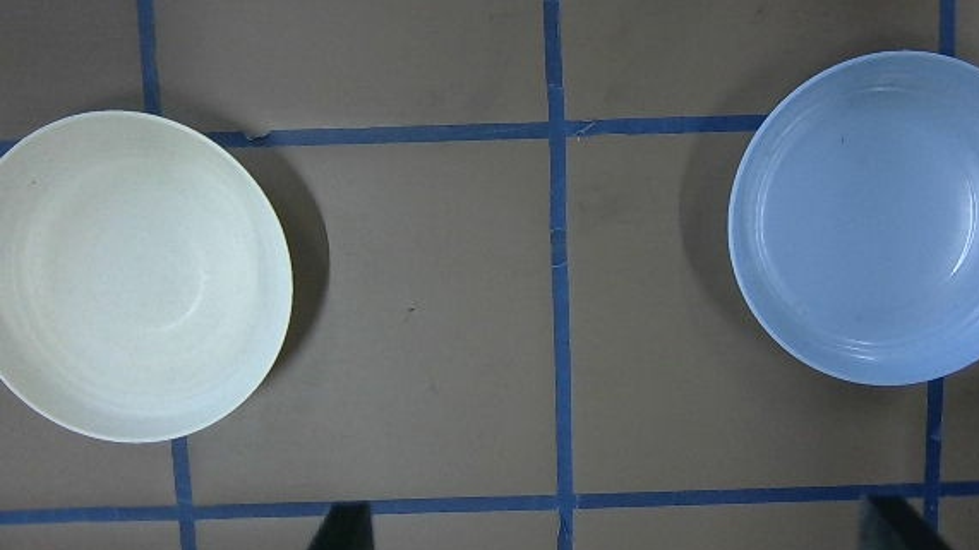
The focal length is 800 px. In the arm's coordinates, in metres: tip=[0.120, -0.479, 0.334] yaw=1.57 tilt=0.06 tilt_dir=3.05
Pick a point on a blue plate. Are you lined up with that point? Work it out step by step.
Blue plate: pixel (894, 215)
Where the gripper would land: (570, 292)
Offset right in the picture ≈ 0.201 m
Offset up in the picture ≈ 0.044 m
Picture right, in the arm's axes = (cos(yaw), sin(yaw)) = (cos(1.57), sin(1.57)) = (0.001, 1.000)
Picture up, in the arm's axes = (-sin(yaw), cos(yaw)) = (-1.000, 0.001)
Move = offset right × picture right + offset up × picture up = 0.201 × (0.001, 1.000) + 0.044 × (-1.000, 0.001) = (-0.044, 0.201) m
Target = tip + move = (0.120, -0.479) + (-0.044, 0.201) = (0.076, -0.278) m
Length of the move = √((-0.044)² + 0.201²) = 0.206 m
Lined up (within 0.02 m)? 0.206 ≥ 0.02, so no
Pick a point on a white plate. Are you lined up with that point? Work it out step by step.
White plate: pixel (139, 271)
Where the gripper would land: (570, 292)
Offset right in the picture ≈ -0.267 m
Offset up in the picture ≈ 0.020 m
Picture right, in the arm's axes = (cos(yaw), sin(yaw)) = (cos(1.57), sin(1.57)) = (0.001, 1.000)
Picture up, in the arm's axes = (-sin(yaw), cos(yaw)) = (-1.000, 0.001)
Move = offset right × picture right + offset up × picture up = -0.267 × (0.001, 1.000) + 0.020 × (-1.000, 0.001) = (-0.020, -0.267) m
Target = tip + move = (0.120, -0.479) + (-0.020, -0.267) = (0.100, -0.746) m
Length of the move = √((-0.020)² + (-0.267)²) = 0.268 m
Lined up (within 0.02 m)? 0.268 ≥ 0.02, so no
